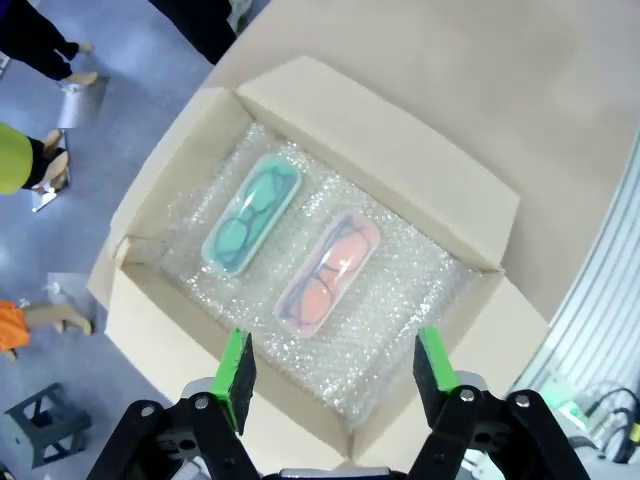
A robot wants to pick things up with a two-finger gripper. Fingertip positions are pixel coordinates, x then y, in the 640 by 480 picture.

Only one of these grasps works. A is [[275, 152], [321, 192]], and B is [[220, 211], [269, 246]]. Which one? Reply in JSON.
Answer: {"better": "B", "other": "slips"}

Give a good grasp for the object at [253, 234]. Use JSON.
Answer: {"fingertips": [[227, 199], [277, 235]]}

